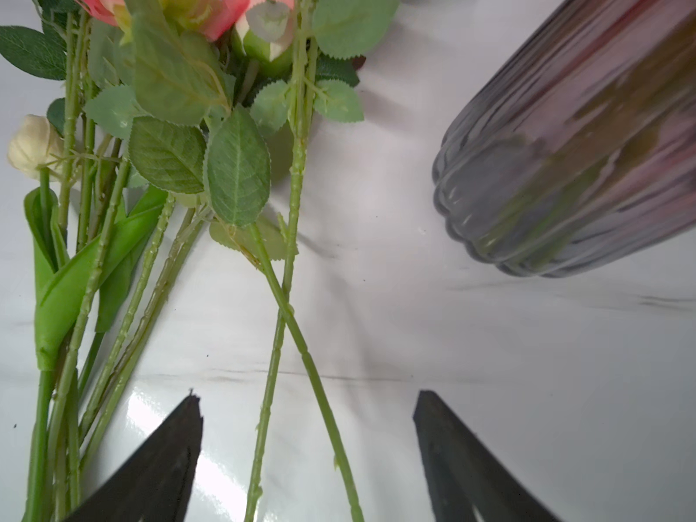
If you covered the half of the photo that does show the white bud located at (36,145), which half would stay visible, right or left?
Right
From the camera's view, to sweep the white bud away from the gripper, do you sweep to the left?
Yes
